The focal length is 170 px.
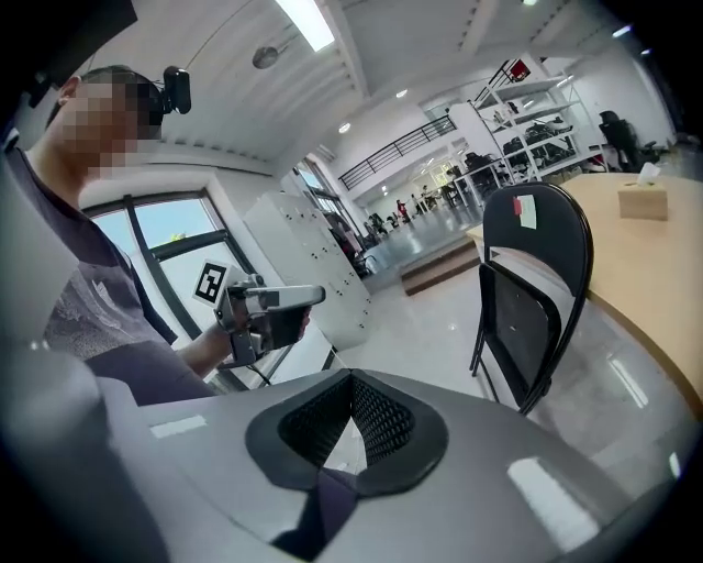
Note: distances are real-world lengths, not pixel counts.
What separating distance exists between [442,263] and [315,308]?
172.5 centimetres

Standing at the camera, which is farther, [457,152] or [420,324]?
[457,152]

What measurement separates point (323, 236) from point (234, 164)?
1.519 m

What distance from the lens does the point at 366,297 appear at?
2.286m

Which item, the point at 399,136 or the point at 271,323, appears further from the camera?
the point at 399,136

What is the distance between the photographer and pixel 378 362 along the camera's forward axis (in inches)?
55.32

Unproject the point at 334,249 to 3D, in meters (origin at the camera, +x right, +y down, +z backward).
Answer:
(-0.223, -0.468, -2.070)

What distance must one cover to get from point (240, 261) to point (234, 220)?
0.440 meters

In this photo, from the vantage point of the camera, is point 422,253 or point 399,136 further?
point 399,136

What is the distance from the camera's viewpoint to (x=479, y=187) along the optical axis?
10.891 feet

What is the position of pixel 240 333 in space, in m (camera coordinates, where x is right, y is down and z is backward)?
(-0.163, 0.069, -0.210)

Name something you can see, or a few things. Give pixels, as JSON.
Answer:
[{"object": "chair", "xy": [533, 298]}]

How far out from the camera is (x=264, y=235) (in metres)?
1.486

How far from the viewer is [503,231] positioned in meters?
0.396

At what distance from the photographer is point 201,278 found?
19.3 cm

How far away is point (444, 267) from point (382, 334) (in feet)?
3.805

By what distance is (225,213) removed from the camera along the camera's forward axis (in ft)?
4.788

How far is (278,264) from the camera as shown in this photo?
158.4 cm
